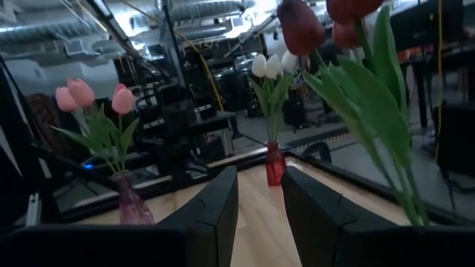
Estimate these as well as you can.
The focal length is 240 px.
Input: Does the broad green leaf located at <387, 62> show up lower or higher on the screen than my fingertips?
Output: higher
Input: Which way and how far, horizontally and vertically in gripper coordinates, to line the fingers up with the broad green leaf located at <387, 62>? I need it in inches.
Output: right by 3.6; up by 1.7
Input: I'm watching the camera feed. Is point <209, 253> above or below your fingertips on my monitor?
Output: below
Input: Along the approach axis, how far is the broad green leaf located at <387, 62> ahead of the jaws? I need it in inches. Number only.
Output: 3.0
